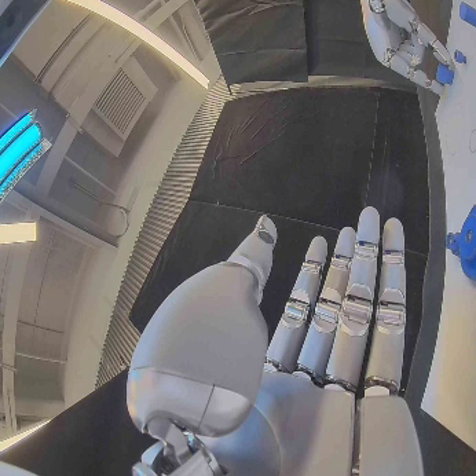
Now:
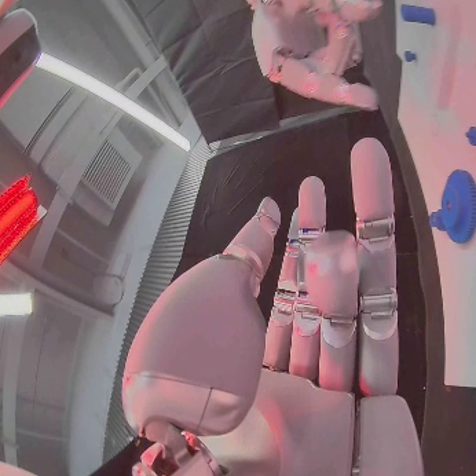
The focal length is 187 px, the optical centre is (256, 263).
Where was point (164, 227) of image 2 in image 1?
[174, 164]
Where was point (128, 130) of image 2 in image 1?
[145, 59]
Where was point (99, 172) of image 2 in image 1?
[112, 102]
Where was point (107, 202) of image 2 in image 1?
[118, 133]
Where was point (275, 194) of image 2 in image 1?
[294, 154]
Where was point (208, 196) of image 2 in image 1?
[222, 139]
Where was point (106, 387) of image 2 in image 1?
[104, 317]
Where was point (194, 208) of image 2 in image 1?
[207, 149]
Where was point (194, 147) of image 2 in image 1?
[213, 86]
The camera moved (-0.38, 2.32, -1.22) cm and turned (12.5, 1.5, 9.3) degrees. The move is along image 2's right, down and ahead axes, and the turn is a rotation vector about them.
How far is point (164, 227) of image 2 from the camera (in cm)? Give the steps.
Match in image 1: (174, 164)
Lens distortion: too large to triangulate
Estimated depth ≈ 151.0 cm
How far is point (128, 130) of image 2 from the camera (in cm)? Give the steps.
Match in image 1: (145, 59)
Lens distortion: too large to triangulate
Estimated depth ≈ 175.2 cm
